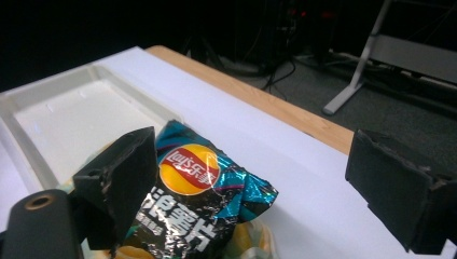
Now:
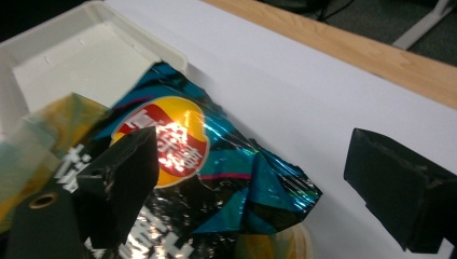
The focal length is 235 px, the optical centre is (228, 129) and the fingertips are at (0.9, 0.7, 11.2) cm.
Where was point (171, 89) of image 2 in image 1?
[190, 139]
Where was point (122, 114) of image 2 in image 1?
[162, 153]
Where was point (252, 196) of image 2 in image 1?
[244, 197]
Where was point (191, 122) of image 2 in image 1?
[209, 158]
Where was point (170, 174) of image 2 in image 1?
[196, 187]
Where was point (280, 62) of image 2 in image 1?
[246, 122]
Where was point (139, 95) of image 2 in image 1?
[170, 142]
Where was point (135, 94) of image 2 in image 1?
[166, 141]
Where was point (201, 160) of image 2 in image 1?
[214, 179]
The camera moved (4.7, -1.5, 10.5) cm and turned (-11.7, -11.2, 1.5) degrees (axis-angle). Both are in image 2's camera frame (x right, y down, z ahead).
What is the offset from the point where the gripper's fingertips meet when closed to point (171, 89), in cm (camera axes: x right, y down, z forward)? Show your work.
In image 1: (190, 139)
Lens distortion: small
Corrected for the turn = (190, 139) rotated by (11.7, 11.2, -1.5) degrees = (236, 91)
Disparity in x = 236 - 171 = 65 px
Pixels from centre = 236 - 228 = 8 px
Depth = (focal length · move right - pixels from centre · move ahead) / disparity = (235 · 4.7 - 8 · 10.5) / 65 = (1104.5 - 84) / 65 = 1020.5 / 65 = 15.7 cm
Right of the camera = (x - centre x) · depth / focal length = (171 - 228) · 15.7 / 235 = -3.8 cm
Down from the camera = (y - centre y) · depth / focal length = (89 - 129) · 15.7 / 235 = -2.7 cm
From the fingertips = (right, down, depth) - fingertips = (-3.8, -2.7, 15.7) - (0.9, 0.7, 11.2) = (-4.7, -3.4, 4.5) cm
Is that point where the fingertips would close? no
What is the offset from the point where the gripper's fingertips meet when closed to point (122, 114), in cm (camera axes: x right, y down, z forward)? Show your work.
In image 1: (162, 153)
Lens distortion: small
Corrected for the turn = (162, 153) rotated by (11.7, 11.2, -1.5) degrees = (210, 106)
Disparity in x = 210 - 122 = 88 px
Pixels from centre = 210 - 228 = -18 px
Depth = (focal length · move right - pixels from centre · move ahead) / disparity = (235 · 4.7 - (-18) · 10.5) / 88 = (1104.5 - (-189)) / 88 = 1293.5 / 88 = 14.7 cm
Right of the camera = (x - centre x) · depth / focal length = (122 - 228) · 14.7 / 235 = -6.6 cm
Down from the camera = (y - centre y) · depth / focal length = (114 - 129) · 14.7 / 235 = -0.9 cm
From the fingertips = (right, down, depth) - fingertips = (-6.6, -0.9, 14.7) - (0.9, 0.7, 11.2) = (-7.5, -1.6, 3.5) cm
Is that point where the fingertips would close? no
